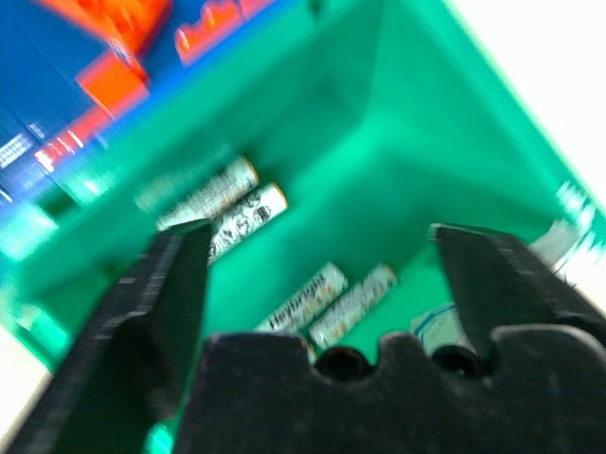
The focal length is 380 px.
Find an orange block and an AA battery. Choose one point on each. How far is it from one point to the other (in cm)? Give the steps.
Orange block: pixel (115, 84), depth: about 14.6 cm
AA battery: pixel (266, 202), depth: about 17.4 cm
Offset across the image: about 7.3 cm
Depth offset = 17.4 - 14.6 = 2.8 cm
Straight-line distance = sqrt(offset across the image^2 + depth offset^2) = sqrt(7.3^2 + 2.8^2) = 7.8 cm
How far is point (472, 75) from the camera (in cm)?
10.6
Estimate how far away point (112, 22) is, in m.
0.156
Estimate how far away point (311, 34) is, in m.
0.111
